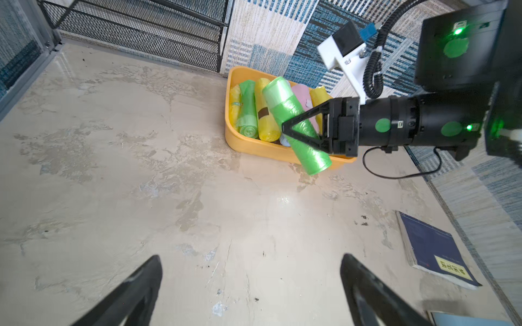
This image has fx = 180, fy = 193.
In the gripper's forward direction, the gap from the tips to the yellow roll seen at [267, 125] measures 0.28 m.
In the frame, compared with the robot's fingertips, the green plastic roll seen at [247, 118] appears higher.
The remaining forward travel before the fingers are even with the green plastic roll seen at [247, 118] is 0.32 m.
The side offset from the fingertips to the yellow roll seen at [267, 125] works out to 0.03 m to the right.
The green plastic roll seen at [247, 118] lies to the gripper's left.
